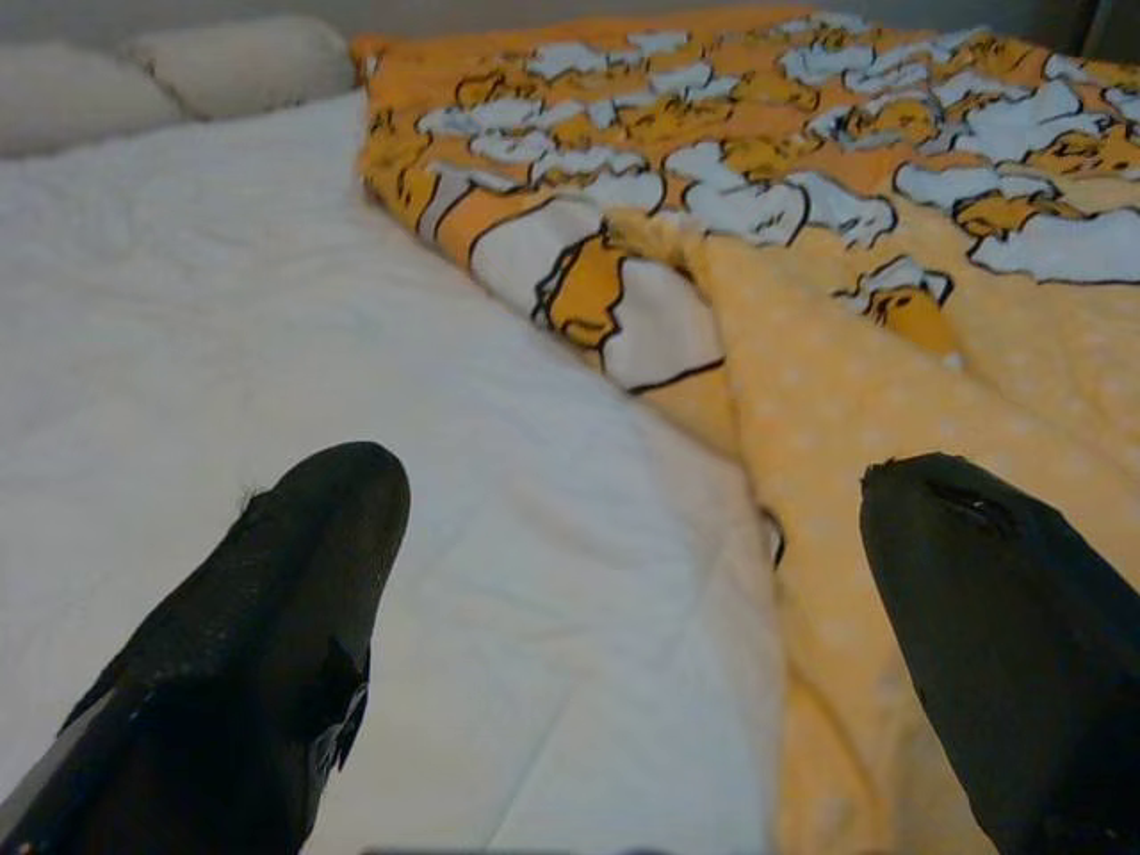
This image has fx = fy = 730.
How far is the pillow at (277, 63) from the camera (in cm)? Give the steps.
Physical size: about 25.3 cm
Edges: (156, 79), (346, 54)
Apparent size = sqrt((346 - 156)^2 + (79 - 54)^2) = 192 px
Distance from the camera = focal length * physical size / apparent size = 730 * 25.3 / 192 = 96.2 cm
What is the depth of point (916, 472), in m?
0.094
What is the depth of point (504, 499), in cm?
37.9
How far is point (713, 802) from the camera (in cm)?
26.8
